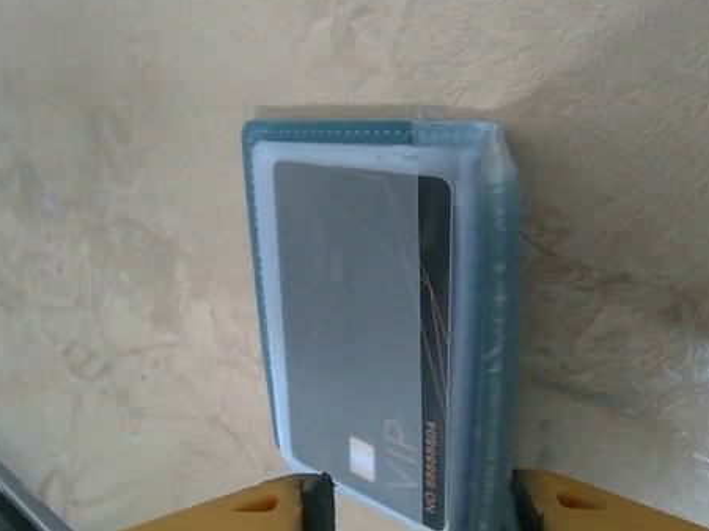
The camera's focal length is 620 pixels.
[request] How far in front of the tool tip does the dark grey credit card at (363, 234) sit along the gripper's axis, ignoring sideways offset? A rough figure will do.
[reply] Approx. 6 centimeters.
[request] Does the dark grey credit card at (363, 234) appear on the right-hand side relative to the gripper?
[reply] no
